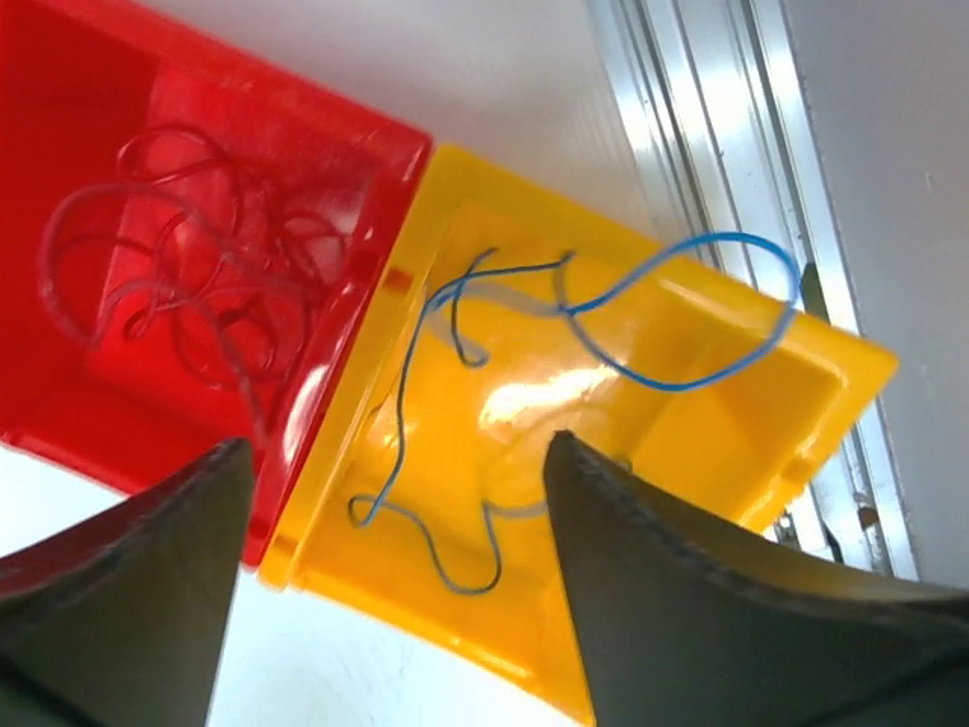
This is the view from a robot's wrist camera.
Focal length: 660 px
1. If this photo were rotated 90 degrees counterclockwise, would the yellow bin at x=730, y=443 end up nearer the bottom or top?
top
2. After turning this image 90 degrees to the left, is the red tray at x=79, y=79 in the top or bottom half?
bottom
